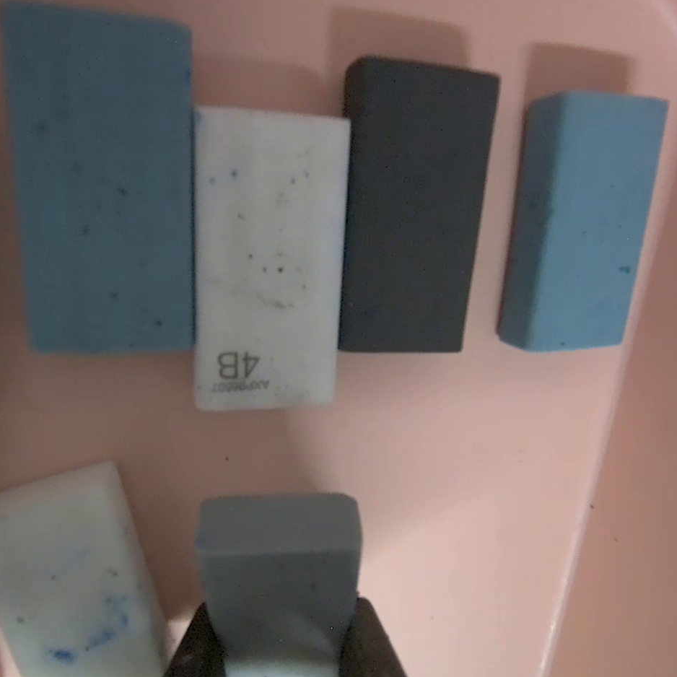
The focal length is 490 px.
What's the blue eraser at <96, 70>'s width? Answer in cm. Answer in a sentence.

The physical width of the blue eraser at <96, 70> comes out to 2.3 cm.

